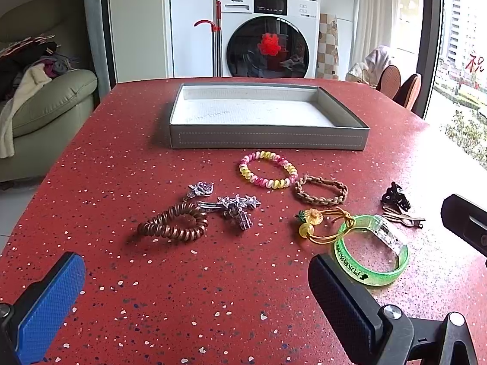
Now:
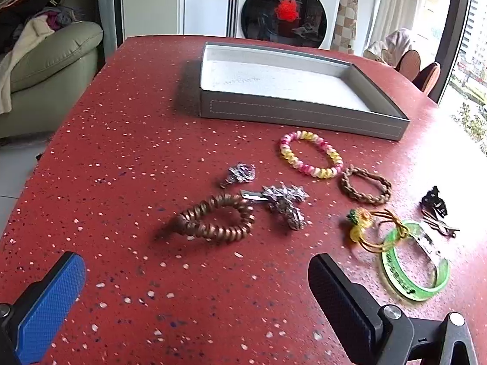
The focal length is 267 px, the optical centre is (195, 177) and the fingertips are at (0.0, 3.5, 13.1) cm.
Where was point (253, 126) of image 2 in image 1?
[218, 152]
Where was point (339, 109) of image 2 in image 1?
[298, 128]
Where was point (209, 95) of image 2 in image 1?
[177, 128]
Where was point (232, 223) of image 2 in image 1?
[188, 227]
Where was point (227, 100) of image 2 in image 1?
[193, 132]
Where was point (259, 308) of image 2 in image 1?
[209, 293]
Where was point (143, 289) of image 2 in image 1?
[115, 280]
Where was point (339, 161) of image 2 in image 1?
[294, 173]
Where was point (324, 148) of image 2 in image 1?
[281, 163]
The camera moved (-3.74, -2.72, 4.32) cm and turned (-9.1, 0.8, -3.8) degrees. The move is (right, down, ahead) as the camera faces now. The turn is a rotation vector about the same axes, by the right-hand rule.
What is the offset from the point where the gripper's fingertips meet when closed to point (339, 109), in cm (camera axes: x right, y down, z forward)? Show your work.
In image 1: (298, 128)
Lens distortion: too large to triangulate
Depth ≈ 27.4 cm
Right of the camera ≈ 17.0 cm
Down from the camera ≈ -8.0 cm
Offset = (right, down, depth) - fingertips = (17.0, -8.0, 27.4) - (0.0, 3.5, 13.1) = (17.0, -11.5, 14.3) cm
Between the fingers? no
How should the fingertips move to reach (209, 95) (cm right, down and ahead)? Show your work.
In image 1: (177, 128)
Lens distortion: small
Without the rotation = (177, 128) rotated by (9.1, -0.8, 3.8) degrees = (177, 81)
Shift in x = 177 - 209 = -32 px
Pixels from centre = 177 - 195 = -18 px
Depth = (focal length × move right - pixels from centre × move ahead) / shift = (267 × (-3.74) - (-18) × 4.32) / (-32) = (-998.58 - (-77.76)) / (-32) = -920.82 / (-32) = 28.8 cm
Right of the camera ≈ 1.6 cm
Down from the camera ≈ -9.2 cm
Offset = (right, down, depth) - fingertips = (1.6, -9.2, 28.8) - (0.0, 3.5, 13.1) = (1.6, -12.7, 15.7) cm
Between the fingers? no
